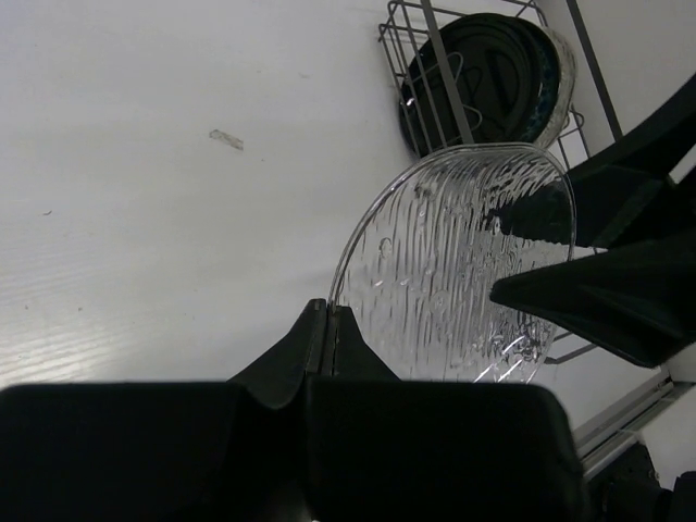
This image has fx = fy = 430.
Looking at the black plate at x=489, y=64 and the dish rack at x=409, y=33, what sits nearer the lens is the black plate.
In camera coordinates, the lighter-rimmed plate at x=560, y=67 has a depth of 38.7 cm.
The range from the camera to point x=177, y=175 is 34.6 cm.
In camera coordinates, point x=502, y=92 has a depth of 40.3 cm.
